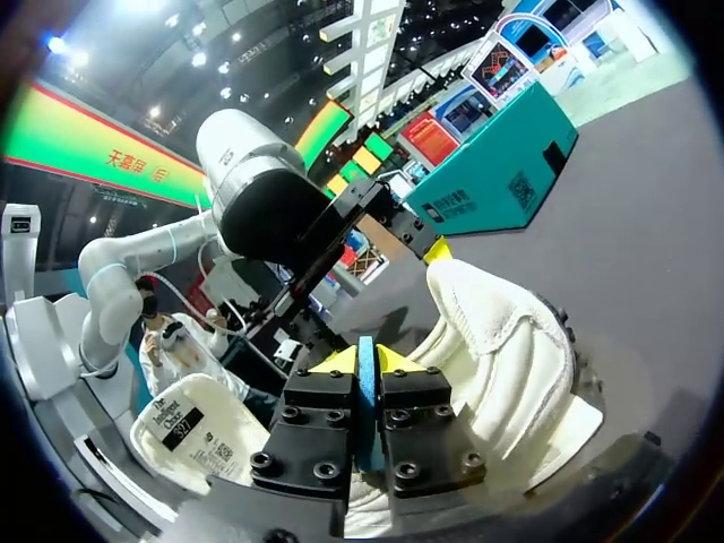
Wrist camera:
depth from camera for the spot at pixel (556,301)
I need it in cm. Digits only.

15.5

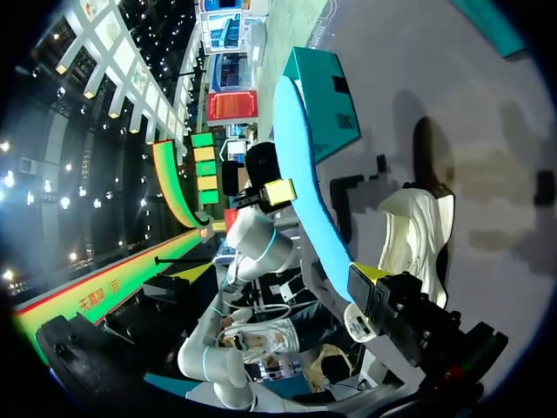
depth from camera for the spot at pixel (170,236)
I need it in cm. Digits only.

741.1

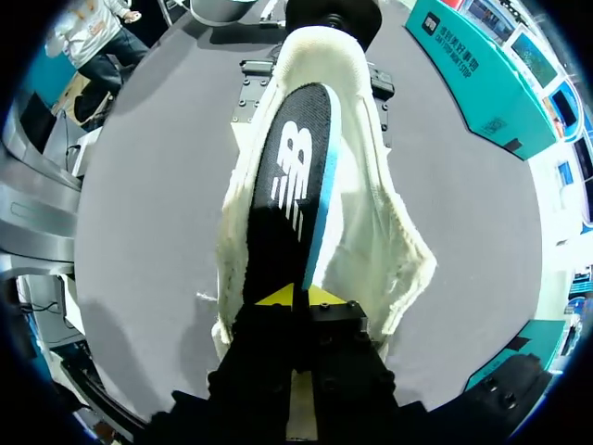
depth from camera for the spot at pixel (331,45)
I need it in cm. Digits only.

6.8

